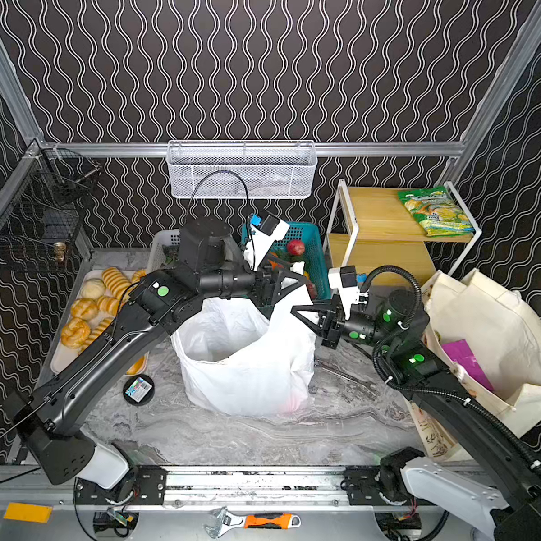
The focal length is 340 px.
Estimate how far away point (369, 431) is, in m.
0.84
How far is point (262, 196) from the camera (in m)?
0.93
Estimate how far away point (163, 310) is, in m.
0.45
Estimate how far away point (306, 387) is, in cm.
82.2
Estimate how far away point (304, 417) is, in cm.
86.3
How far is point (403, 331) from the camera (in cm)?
53.2
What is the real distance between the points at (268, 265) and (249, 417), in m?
0.49
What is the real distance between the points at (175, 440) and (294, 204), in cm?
80.0
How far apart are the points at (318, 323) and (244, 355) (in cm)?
16.4
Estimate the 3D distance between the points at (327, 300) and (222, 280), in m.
0.23
